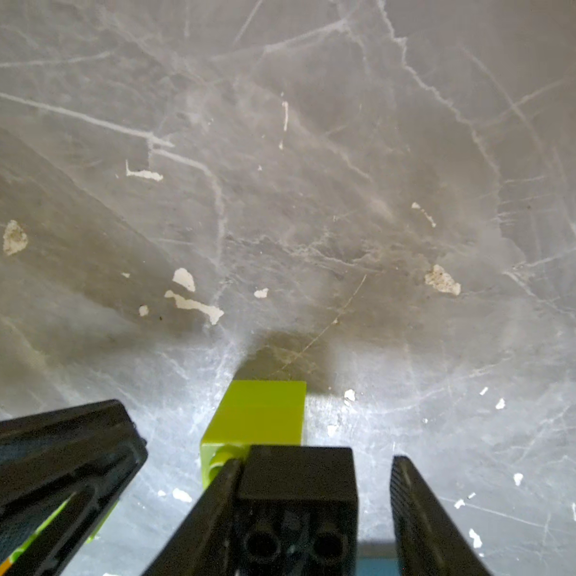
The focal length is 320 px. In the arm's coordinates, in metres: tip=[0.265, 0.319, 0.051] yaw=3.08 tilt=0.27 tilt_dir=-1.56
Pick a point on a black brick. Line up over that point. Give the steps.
Black brick: at (298, 478)
Spot straight below the gripper: (314, 474)
Gap right in the image ≈ -0.004 m
Gap up in the image ≈ 0.011 m
Image right, in the arm's axes = (cos(yaw), sin(yaw)) = (cos(3.08), sin(3.08)) = (-0.998, 0.062)
Image up, in the arm's axes = (-sin(yaw), cos(yaw)) = (-0.062, -0.998)
Move = gap right × image right + gap up × image up = -0.004 × (-0.998, 0.062) + 0.011 × (-0.062, -0.998) = (0.003, -0.011) m
Target = tip + move = (0.265, 0.319) + (0.003, -0.011) = (0.268, 0.308) m
Length of the move = √(0.003² + (-0.011)²) = 0.011 m
Lined up already (within 0.02 m)? 0.011 < 0.02, so yes
